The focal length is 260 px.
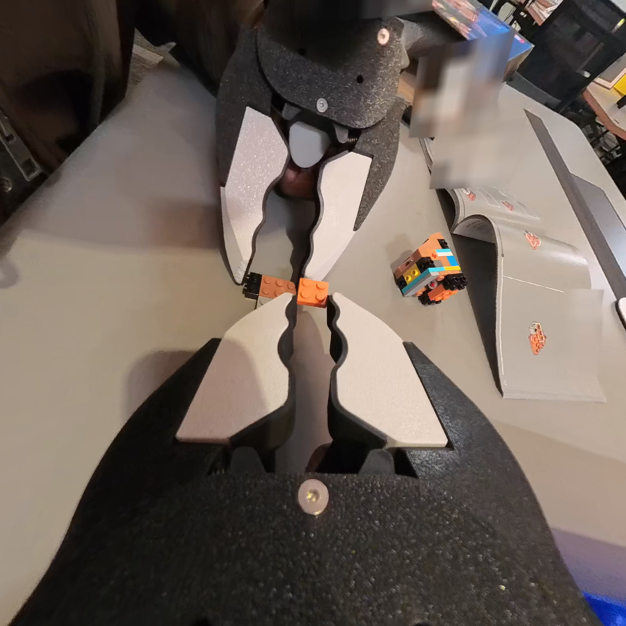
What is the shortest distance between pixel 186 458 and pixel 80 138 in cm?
23.9

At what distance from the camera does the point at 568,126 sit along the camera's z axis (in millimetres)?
598

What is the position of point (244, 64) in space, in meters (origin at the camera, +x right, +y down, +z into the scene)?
(-0.033, -0.120, 0.127)

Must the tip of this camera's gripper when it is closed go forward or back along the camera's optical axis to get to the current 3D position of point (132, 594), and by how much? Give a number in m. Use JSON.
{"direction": "back", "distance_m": 0.106}

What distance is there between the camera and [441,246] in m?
0.207

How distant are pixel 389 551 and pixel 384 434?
2.4 centimetres

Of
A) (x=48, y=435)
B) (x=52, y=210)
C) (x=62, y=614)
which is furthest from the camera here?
(x=52, y=210)

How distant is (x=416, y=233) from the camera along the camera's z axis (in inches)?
10.20

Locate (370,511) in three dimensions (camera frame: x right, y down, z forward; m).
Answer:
(0.011, 0.036, 0.048)

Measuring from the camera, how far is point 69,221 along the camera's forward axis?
0.512 feet

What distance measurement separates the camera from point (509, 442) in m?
0.189

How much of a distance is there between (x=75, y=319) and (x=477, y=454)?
18.0 cm

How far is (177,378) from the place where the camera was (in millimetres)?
79

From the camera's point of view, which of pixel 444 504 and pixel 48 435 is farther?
pixel 48 435

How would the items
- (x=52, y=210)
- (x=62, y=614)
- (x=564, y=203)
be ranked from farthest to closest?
1. (x=564, y=203)
2. (x=52, y=210)
3. (x=62, y=614)

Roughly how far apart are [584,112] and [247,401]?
5431 millimetres

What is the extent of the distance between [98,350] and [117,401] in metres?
0.028

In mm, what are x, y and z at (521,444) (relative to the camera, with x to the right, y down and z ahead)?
(153, 97, 192)

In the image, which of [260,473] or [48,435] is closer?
[260,473]

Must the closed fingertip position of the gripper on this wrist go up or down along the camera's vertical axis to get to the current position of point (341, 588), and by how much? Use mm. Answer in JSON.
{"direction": "down", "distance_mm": 50}

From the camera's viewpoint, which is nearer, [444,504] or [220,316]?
[444,504]

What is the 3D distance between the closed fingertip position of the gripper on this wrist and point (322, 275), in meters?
0.035

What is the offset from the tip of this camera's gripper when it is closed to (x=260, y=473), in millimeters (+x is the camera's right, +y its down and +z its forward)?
(-11, 43, -88)

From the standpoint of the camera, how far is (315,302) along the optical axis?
140 millimetres

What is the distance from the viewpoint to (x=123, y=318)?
5.66 inches

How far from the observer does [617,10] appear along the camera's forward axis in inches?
50.89

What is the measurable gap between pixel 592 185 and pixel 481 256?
17.11 inches
